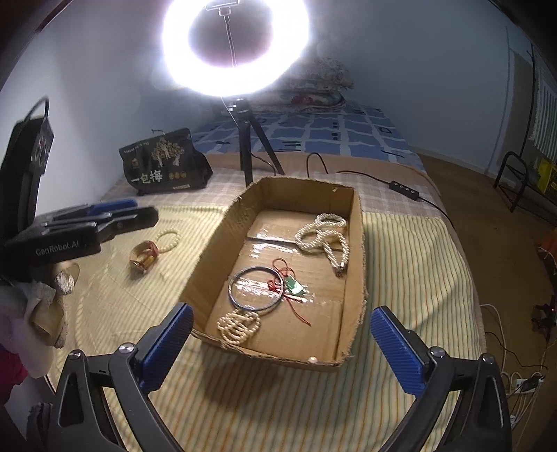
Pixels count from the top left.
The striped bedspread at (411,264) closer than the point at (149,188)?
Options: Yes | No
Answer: Yes
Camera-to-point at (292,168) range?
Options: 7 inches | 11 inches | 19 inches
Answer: 19 inches
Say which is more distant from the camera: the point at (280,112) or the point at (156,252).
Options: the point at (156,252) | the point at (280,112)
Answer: the point at (280,112)
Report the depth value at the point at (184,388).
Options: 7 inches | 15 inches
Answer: 7 inches
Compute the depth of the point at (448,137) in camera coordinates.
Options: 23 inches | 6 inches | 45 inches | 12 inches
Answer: 45 inches
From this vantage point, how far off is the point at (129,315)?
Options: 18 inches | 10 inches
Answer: 10 inches
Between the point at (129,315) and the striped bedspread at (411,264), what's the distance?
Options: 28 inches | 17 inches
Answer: 17 inches
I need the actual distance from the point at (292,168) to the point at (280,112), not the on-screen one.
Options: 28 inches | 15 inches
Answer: 28 inches
